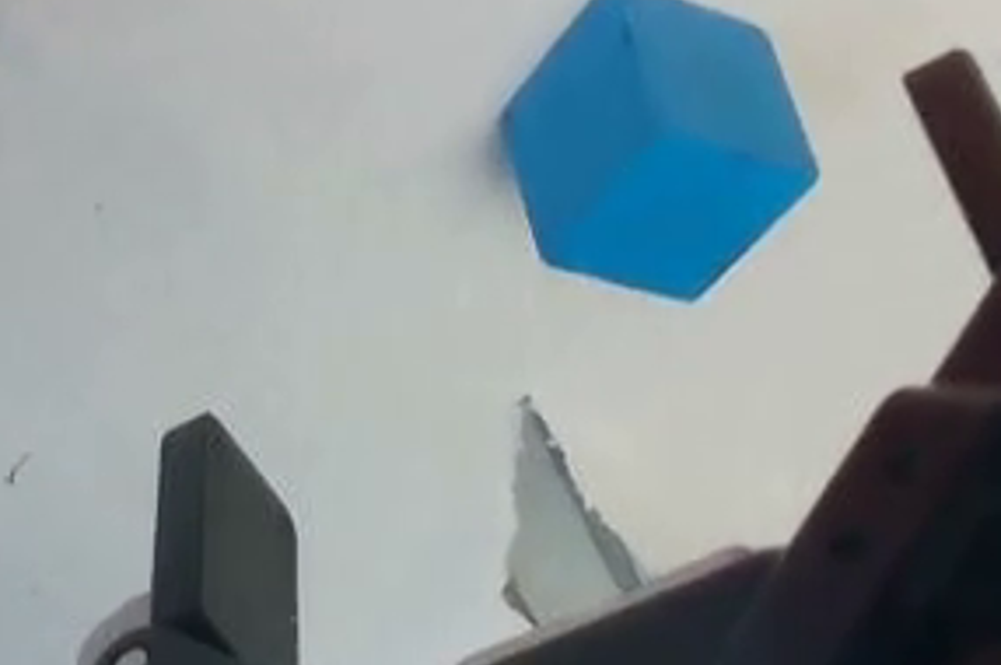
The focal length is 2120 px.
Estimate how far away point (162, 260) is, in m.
0.567
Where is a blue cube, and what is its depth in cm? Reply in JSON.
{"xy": [656, 145], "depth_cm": 48.4}
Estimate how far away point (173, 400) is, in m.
0.622
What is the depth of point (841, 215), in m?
0.598
